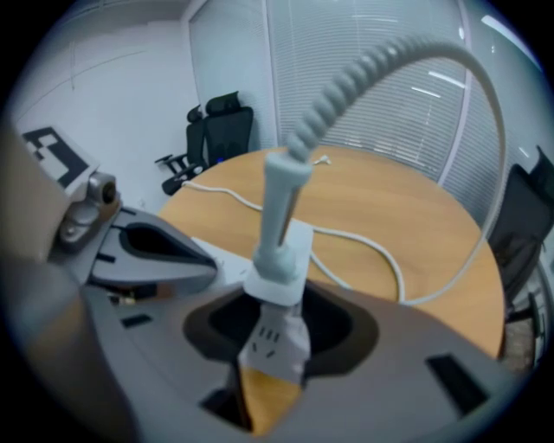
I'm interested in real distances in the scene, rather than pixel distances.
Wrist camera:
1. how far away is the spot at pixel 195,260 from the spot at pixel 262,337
0.088 meters
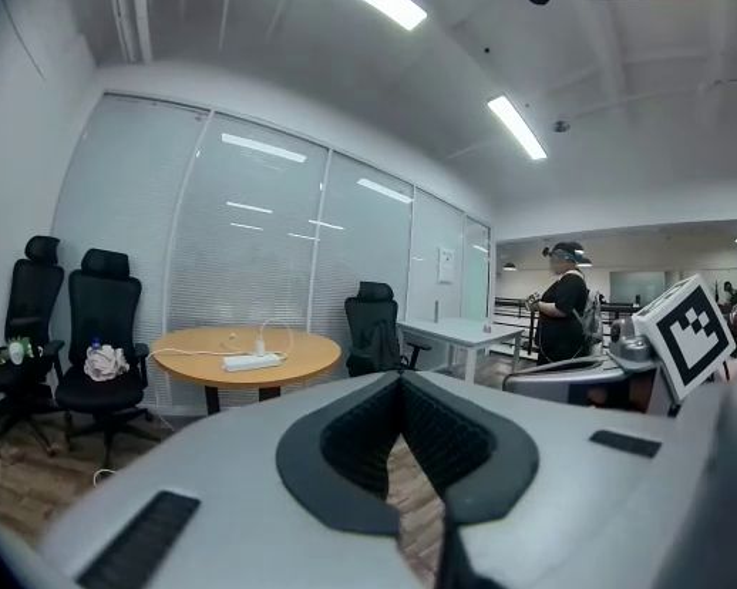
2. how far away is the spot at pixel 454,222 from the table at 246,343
2.864 meters
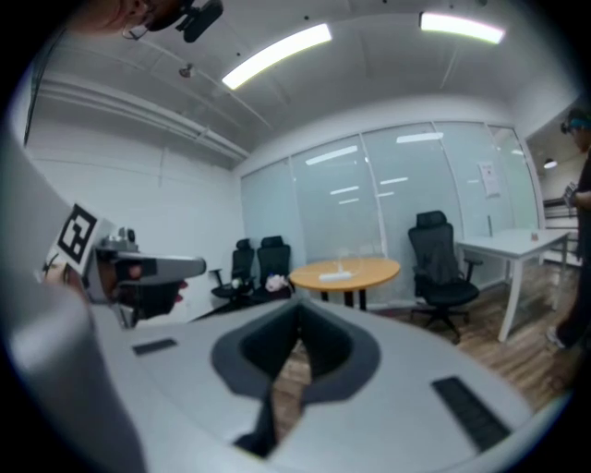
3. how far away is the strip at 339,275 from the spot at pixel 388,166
1.504 meters
